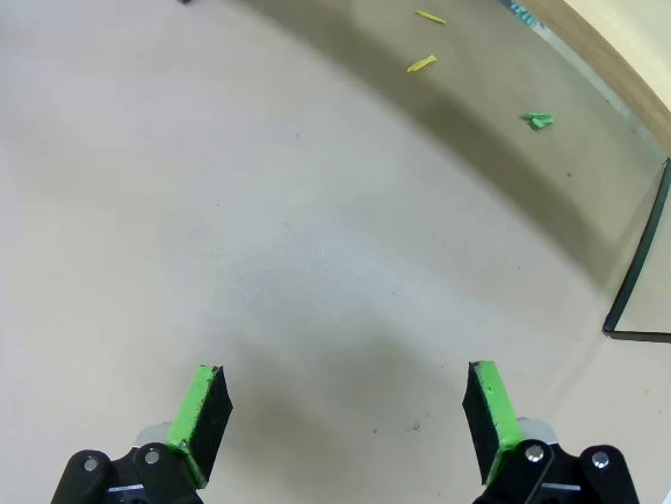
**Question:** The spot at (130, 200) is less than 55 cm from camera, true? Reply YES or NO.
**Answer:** YES.

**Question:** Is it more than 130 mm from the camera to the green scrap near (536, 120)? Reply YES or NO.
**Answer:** YES.

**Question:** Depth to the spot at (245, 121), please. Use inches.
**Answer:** 9.9 in.

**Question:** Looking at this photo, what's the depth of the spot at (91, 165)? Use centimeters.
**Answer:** 23.6 cm.

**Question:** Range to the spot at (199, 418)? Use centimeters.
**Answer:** 10.7 cm.

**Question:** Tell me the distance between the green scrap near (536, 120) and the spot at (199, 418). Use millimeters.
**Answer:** 292 mm.

